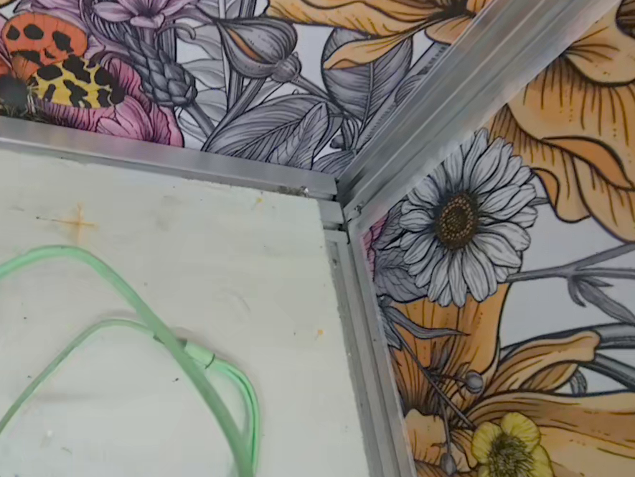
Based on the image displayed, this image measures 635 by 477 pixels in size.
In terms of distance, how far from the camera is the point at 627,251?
0.32 m

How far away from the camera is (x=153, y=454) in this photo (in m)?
0.26

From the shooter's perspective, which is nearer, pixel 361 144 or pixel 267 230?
pixel 267 230

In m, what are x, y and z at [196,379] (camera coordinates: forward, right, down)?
(0.299, -0.079, 0.086)

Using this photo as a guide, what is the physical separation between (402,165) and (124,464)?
32.2 centimetres

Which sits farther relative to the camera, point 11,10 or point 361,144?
point 361,144

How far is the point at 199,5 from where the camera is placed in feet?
1.03

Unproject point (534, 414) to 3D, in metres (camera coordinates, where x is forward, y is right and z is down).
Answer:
(0.343, 0.132, 0.107)

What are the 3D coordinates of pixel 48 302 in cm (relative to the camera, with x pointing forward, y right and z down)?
(27.0, -16.8, 3.7)

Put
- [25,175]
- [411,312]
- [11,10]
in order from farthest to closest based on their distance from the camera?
[411,312]
[25,175]
[11,10]

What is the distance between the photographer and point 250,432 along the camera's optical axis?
301 mm

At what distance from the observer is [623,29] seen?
0.34 m

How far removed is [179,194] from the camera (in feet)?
1.19

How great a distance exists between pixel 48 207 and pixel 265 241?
0.544 feet

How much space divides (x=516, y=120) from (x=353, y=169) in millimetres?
138

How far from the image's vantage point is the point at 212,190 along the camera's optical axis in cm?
38.2

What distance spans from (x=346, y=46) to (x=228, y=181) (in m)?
0.13

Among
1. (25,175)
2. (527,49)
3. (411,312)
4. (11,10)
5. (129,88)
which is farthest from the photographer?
(411,312)

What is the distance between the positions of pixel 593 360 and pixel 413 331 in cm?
14.0

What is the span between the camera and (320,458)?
1.050 ft

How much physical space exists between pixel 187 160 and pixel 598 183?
0.897 feet

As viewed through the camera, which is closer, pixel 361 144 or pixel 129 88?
pixel 129 88

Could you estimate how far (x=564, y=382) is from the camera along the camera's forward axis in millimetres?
332
